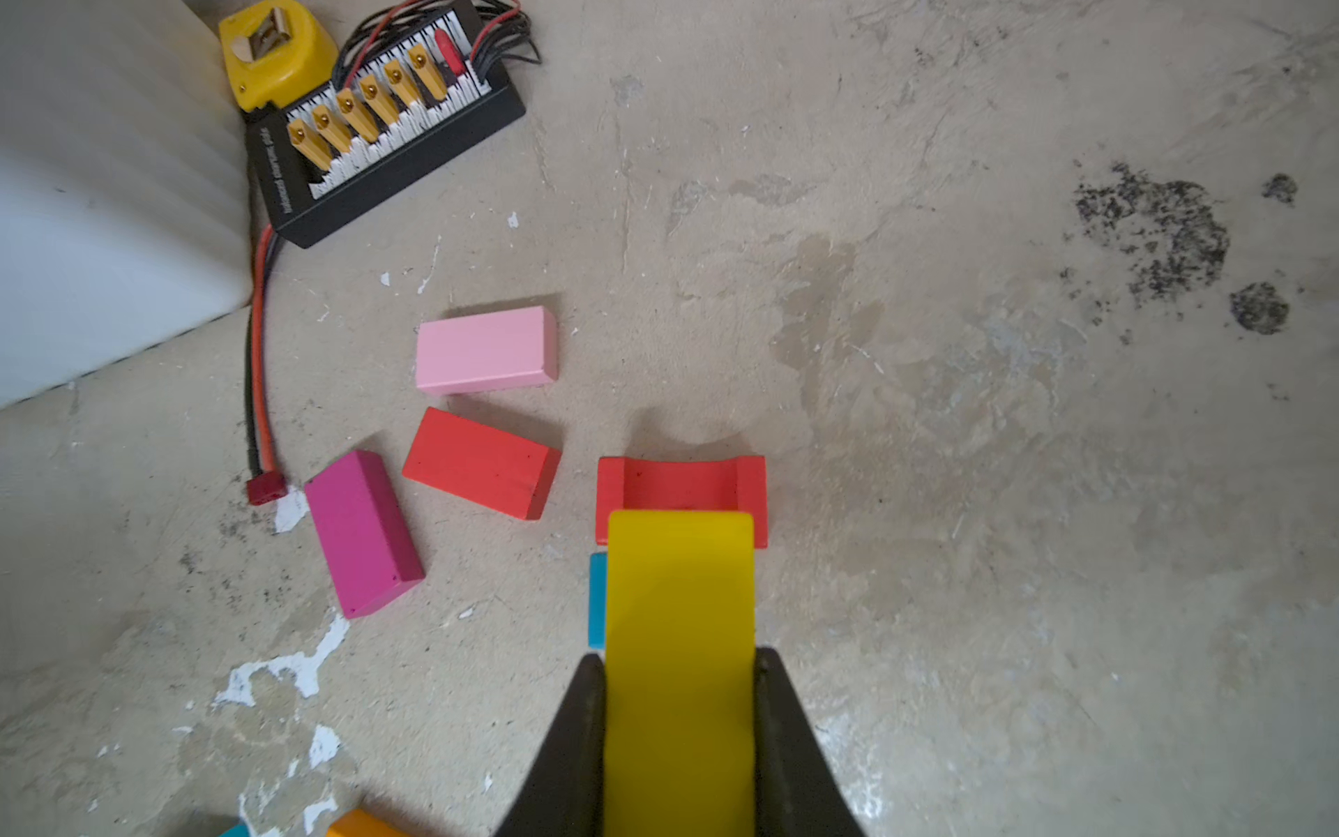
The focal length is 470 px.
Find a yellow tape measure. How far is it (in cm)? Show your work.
Position in the image: (280, 51)
Edge pixels: (227, 75), (324, 30)
Size in pixels = sqrt((324 - 227)^2 + (75 - 30)^2) = 107 px
Real size ≈ 5.7 cm
Depth = focal length * real size / size in pixels = 470 * 5.7 / 107 = 25.0 cm
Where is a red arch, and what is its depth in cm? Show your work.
Position in the image: (681, 487)
Edge pixels: (597, 502), (767, 502)
Size in pixels = 767 - 597 = 170 px
Real size ≈ 6.0 cm
Depth = focal length * real size / size in pixels = 470 * 6.0 / 170 = 16.6 cm
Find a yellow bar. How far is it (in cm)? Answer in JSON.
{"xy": [681, 616], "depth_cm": 9.0}
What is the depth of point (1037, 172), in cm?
19.9
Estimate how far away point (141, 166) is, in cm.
19.9
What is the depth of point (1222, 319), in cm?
17.7
